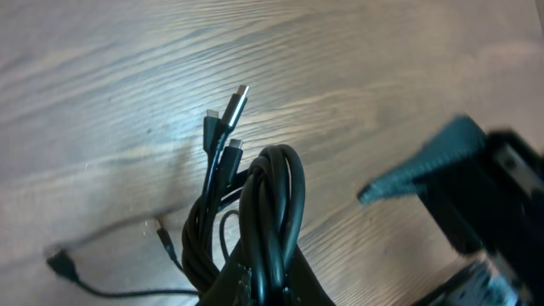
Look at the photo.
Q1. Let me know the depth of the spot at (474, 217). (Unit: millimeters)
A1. 175

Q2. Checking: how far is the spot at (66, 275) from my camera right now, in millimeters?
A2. 279

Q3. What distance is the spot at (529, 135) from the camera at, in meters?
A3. 0.588

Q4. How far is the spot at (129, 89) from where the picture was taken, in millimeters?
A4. 310

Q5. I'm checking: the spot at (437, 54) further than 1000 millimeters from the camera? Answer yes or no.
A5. No

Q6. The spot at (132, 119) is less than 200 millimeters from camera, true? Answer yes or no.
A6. No

